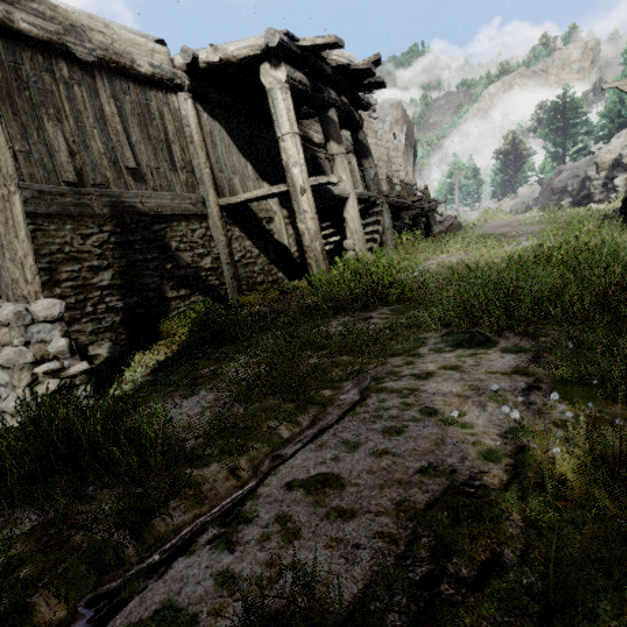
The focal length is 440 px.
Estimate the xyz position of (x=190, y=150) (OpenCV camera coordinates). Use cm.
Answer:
(-252, -331, 941)

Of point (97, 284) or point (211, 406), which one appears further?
point (97, 284)

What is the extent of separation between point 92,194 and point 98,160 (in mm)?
676

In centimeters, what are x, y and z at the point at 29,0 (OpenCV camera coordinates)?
(-412, -450, 691)

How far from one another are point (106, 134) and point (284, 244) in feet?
16.6

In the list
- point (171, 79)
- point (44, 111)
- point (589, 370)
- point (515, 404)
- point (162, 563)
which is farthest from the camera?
point (171, 79)

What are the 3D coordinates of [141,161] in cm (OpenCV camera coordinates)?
(-307, -267, 818)

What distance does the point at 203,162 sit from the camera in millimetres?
9549

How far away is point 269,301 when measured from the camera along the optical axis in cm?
914

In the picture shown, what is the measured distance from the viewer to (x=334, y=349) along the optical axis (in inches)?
176

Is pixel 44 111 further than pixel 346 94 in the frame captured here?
No

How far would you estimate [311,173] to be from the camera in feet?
47.1

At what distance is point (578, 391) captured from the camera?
2.85 m

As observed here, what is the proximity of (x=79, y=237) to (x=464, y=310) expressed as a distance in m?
5.62

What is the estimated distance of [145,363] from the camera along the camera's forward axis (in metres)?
5.81

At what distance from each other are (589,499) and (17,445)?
11.2 feet

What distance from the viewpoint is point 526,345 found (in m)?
3.76

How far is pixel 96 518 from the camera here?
2359mm

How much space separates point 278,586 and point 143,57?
375 inches

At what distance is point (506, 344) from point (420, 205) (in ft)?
45.7

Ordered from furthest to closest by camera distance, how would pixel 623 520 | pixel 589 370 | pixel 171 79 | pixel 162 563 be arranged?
pixel 171 79, pixel 589 370, pixel 162 563, pixel 623 520

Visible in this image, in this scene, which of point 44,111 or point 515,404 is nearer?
point 515,404

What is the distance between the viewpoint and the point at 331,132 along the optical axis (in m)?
10.6
